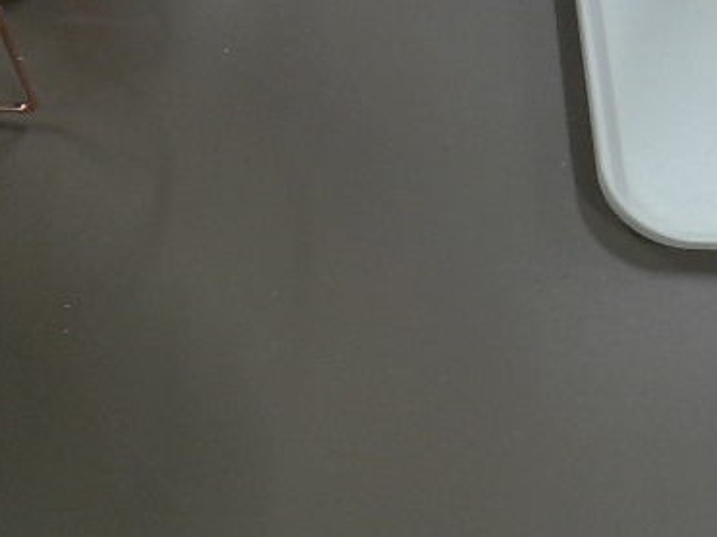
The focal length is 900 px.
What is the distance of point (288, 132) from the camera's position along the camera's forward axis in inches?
14.59

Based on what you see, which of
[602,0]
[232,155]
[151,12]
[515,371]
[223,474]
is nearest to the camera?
[223,474]

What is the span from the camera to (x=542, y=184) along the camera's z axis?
14.55 inches

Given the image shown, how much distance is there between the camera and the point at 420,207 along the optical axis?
36.0 cm

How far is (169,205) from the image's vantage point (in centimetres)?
35.1

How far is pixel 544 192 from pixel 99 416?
0.192m

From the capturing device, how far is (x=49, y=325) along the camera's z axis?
0.326 meters

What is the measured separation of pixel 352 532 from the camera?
302mm

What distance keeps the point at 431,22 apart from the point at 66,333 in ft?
0.675

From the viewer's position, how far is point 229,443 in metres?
0.312

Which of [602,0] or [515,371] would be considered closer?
[515,371]

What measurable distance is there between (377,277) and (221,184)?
0.236 feet

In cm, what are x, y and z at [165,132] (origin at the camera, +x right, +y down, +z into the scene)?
(-7.7, -5.4, 36.5)

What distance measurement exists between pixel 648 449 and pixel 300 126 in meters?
0.187

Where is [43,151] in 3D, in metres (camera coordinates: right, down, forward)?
(-0.121, -0.045, 0.357)

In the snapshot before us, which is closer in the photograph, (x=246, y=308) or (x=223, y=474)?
(x=223, y=474)

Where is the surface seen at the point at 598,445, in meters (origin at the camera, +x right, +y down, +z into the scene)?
(0.087, 0.065, 0.322)

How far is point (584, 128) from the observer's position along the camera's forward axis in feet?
1.263

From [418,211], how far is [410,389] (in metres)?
0.075

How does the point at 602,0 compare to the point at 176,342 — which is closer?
the point at 176,342

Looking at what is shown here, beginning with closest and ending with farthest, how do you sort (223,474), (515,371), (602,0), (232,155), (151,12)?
(223,474) < (515,371) < (232,155) < (151,12) < (602,0)

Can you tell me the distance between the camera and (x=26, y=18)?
384mm

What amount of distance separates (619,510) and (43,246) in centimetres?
22.9
